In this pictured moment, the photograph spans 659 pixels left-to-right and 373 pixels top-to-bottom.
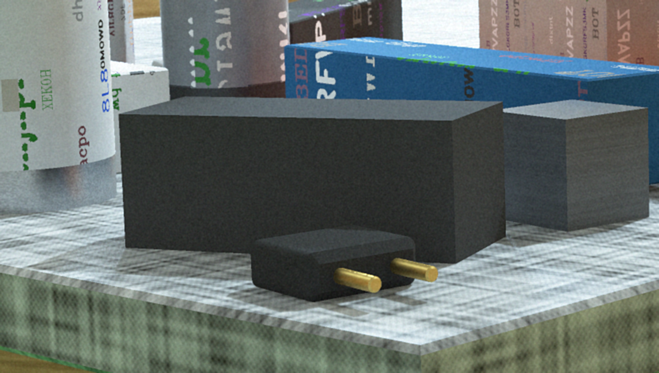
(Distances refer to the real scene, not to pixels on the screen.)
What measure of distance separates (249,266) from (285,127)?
0.043m

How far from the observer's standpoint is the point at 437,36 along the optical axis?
1.342 metres

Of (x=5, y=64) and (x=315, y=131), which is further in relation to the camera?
(x=5, y=64)

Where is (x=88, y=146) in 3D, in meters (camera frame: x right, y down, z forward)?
(-0.084, -0.014, 0.745)

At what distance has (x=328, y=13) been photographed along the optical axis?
1078mm

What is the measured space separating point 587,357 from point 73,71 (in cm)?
24.7

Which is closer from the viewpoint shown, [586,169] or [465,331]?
[465,331]

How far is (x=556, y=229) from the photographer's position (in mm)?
669

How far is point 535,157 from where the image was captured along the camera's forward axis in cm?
67.2

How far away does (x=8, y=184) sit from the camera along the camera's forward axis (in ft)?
2.408

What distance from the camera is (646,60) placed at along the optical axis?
96.7 cm

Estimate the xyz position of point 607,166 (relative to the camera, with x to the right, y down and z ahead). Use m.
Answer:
(0.088, -0.006, 0.671)

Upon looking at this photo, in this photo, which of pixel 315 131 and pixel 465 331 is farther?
pixel 315 131

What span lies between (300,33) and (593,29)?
150 millimetres

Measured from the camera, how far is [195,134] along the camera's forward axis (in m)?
0.648

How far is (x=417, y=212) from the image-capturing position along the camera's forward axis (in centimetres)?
62.3
